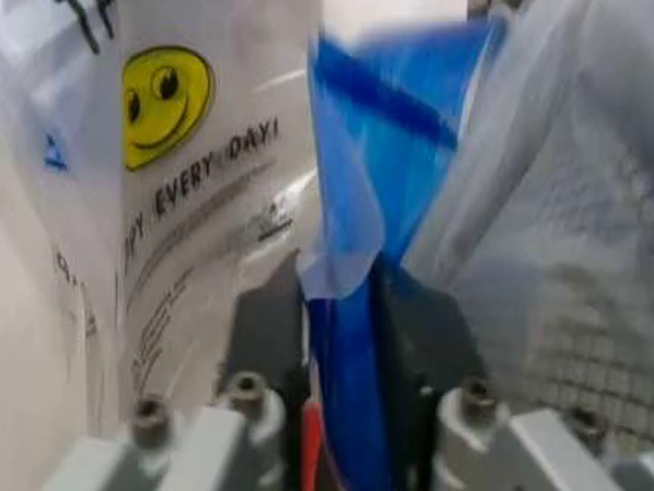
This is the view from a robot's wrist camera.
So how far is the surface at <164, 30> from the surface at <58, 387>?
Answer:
About 22.3 cm
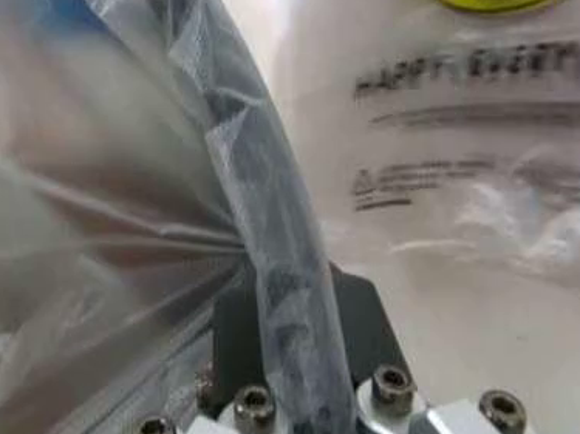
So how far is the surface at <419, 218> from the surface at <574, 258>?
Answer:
About 10.9 cm
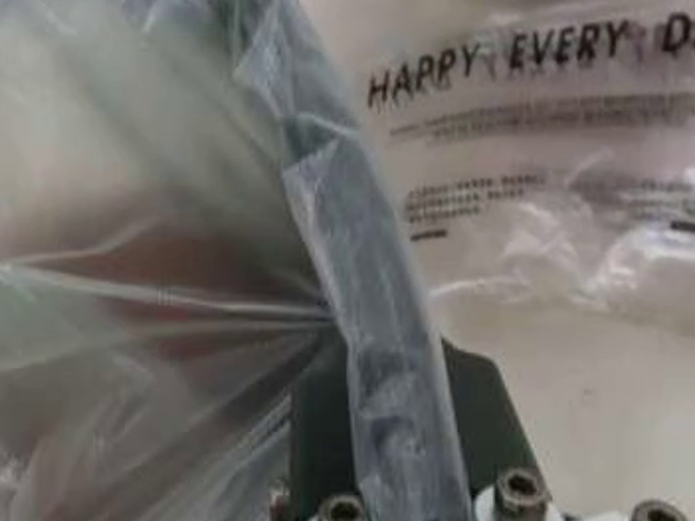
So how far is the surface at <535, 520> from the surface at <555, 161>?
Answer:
About 32.7 cm
